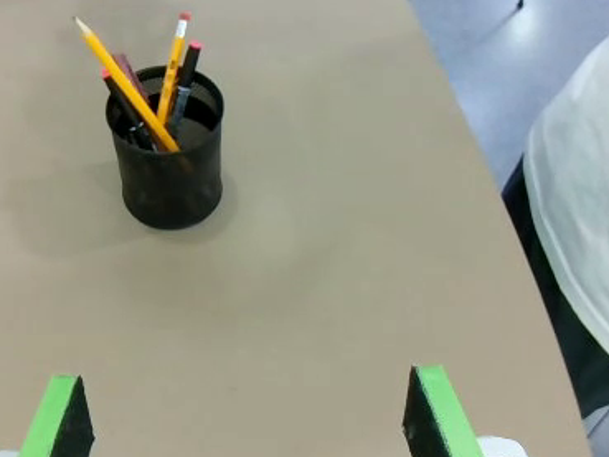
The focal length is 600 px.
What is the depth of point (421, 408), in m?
0.12
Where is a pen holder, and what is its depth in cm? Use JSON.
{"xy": [174, 188], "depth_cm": 43.0}
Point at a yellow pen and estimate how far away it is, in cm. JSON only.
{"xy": [162, 136], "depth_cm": 40.3}
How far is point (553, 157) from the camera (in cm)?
59.2
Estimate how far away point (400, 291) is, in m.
0.45
